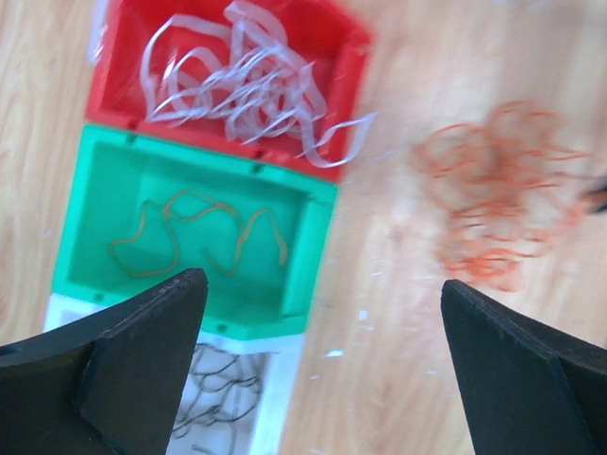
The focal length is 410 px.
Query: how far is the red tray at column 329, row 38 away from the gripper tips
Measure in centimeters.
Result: 22.8 centimeters
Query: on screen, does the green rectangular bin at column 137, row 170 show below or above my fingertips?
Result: above
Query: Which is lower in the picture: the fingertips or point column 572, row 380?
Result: point column 572, row 380
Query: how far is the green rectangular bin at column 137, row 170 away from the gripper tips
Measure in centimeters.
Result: 25.5 centimeters
